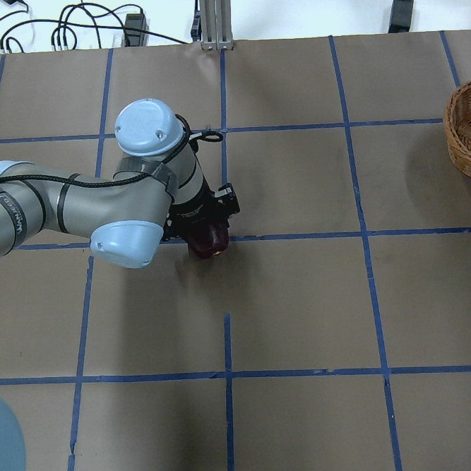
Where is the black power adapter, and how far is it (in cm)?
(132, 38), 116.9 cm
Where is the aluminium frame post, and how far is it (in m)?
(215, 8), 0.972 m
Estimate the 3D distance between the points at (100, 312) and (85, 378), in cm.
11.1
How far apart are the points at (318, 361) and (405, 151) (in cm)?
44.3
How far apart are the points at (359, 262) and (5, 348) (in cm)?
61.9
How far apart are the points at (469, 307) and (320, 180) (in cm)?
33.3
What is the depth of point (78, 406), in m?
0.78
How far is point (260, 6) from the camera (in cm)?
122.8
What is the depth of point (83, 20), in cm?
123.4
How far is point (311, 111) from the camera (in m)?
0.99
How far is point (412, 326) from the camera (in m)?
0.80
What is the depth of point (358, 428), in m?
0.74
